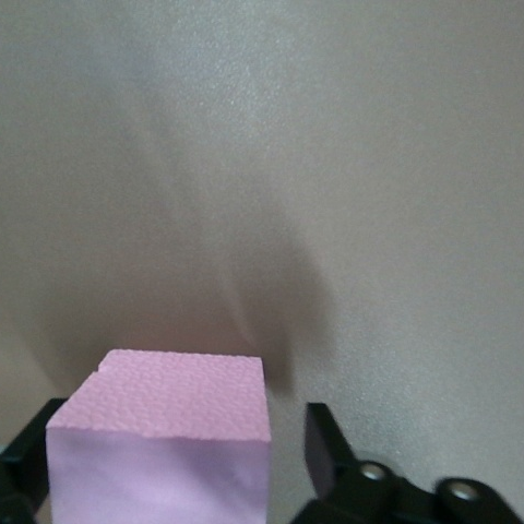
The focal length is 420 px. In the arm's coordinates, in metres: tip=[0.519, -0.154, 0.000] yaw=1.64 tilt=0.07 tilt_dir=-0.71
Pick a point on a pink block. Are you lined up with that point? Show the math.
Pink block: at (159, 441)
Going straight down, the gripper lands at: (188, 426)
Error right in the picture: about -0.001 m
Error up in the picture: about 0.025 m, ignoring height (the point only appears below the landing spot because of the viewpoint)
Picture right, in the arm's axes = (cos(yaw), sin(yaw)) = (cos(1.64), sin(1.64)) = (-0.069, 0.998)
Picture up, in the arm's axes = (-sin(yaw), cos(yaw)) = (-0.998, -0.069)
Move = error right * picture right + error up * picture up = -0.001 * (-0.069, 0.998) + 0.025 * (-0.998, -0.069) = (-0.025, -0.003) m
New position = tip + move = (0.519, -0.154) + (-0.025, -0.003) = (0.494, -0.157) m
Length of the move = sqrt((-0.025)^2 + (-0.003)^2) = 0.025 m
Lined up (within 0.02 m)? 0.025 >= 0.02, so no
